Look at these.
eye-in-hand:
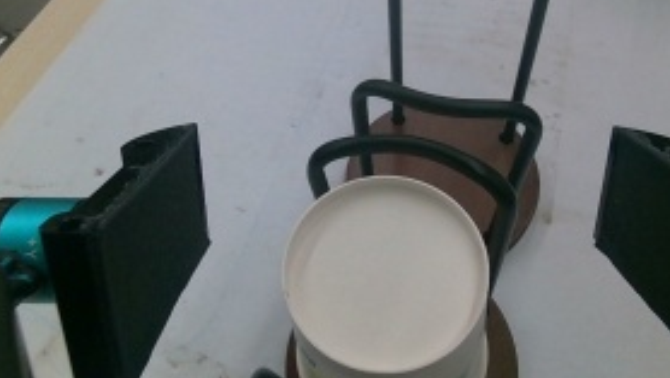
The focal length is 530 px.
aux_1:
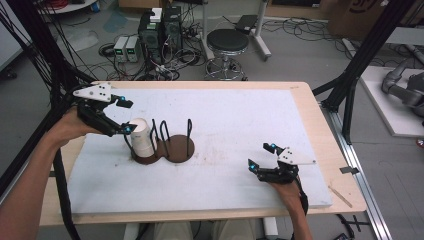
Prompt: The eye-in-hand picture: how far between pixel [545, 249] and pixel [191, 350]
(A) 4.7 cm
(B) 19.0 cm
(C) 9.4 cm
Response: B

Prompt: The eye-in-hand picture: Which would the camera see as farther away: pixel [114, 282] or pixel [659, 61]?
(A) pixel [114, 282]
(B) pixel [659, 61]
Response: B

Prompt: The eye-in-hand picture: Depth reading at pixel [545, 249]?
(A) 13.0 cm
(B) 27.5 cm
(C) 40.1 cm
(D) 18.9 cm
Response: B

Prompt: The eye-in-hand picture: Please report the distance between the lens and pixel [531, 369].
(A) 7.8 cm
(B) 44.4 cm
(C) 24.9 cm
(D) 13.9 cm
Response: C

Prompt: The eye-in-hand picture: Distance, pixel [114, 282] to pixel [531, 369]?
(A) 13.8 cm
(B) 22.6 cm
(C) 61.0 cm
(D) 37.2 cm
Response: B

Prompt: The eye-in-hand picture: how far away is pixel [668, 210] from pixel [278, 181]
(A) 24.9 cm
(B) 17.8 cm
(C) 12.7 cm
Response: A

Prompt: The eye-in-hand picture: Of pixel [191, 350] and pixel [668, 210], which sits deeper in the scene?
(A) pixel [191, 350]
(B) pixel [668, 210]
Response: A

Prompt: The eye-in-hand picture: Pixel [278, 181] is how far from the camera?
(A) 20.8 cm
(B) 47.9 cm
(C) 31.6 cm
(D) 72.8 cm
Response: C

